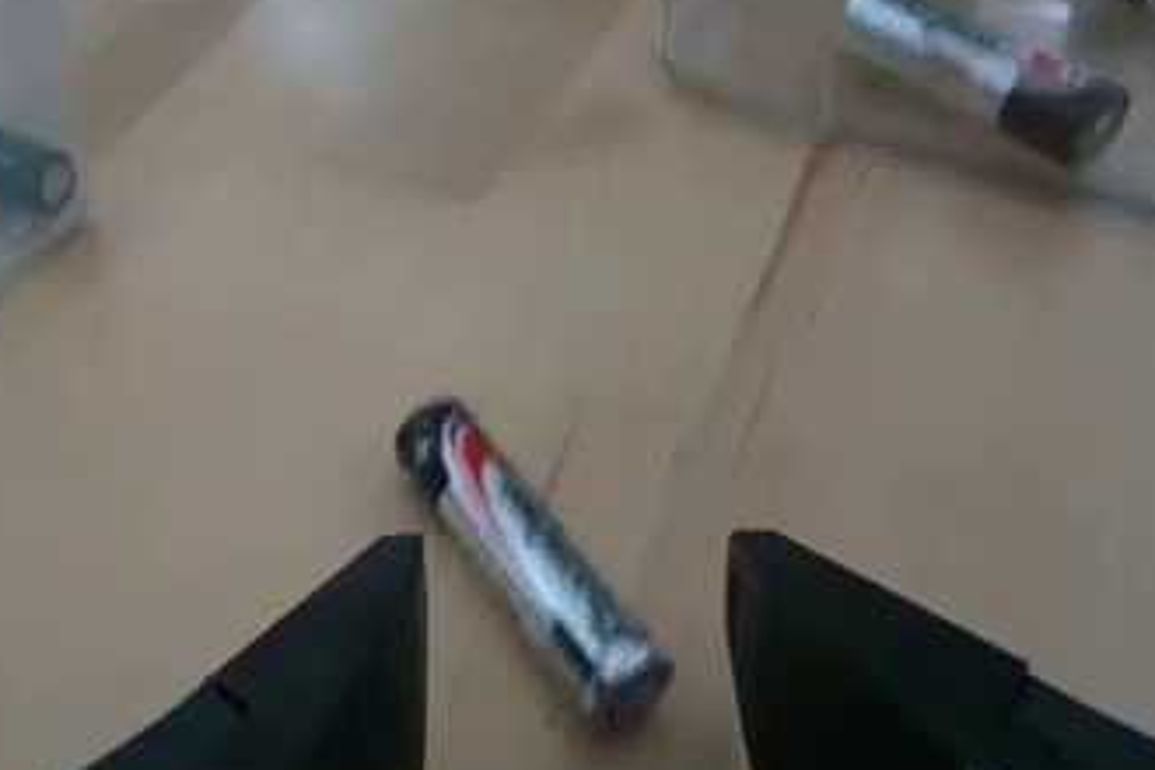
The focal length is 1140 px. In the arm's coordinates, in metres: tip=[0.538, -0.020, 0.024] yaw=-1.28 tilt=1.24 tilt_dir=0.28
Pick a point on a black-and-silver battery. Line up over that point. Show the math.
Black-and-silver battery: pixel (596, 642)
Going straight down, the gripper lands at: (556, 652)
Error right in the picture ~ 0.003 m
Error up in the picture ~ 0.001 m
Picture right, in the arm's axes = (cos(yaw), sin(yaw)) = (cos(-1.28), sin(-1.28)) = (0.287, -0.958)
Picture up, in the arm's axes = (-sin(yaw), cos(yaw)) = (0.958, 0.287)
Move = error right * picture right + error up * picture up = 0.003 * (0.287, -0.958) + 0.001 * (0.958, 0.287) = (0.002, -0.003) m
New position = tip + move = (0.538, -0.020) + (0.002, -0.003) = (0.540, -0.023) m
Length of the move = sqrt(0.002**2 + (-0.003)**2) = 0.004 m
Lined up to begin with (within 0.02 m)? 0.004 < 0.02, so yes
